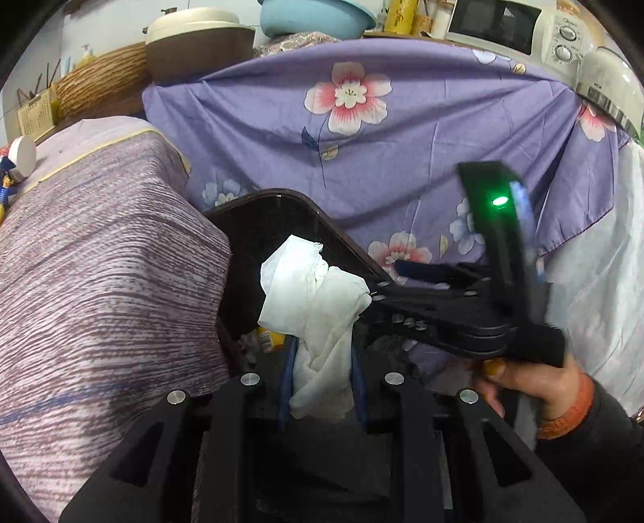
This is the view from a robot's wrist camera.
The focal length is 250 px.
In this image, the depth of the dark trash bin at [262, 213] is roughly 398mm.
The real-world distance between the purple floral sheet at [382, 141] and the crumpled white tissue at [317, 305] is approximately 418mm.
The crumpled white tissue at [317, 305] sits 112mm from the camera.
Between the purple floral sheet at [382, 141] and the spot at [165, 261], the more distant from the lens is the purple floral sheet at [382, 141].
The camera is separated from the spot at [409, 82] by 330mm.
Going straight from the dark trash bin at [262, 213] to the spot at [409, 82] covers 360mm.
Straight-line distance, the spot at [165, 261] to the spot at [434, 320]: 141mm.
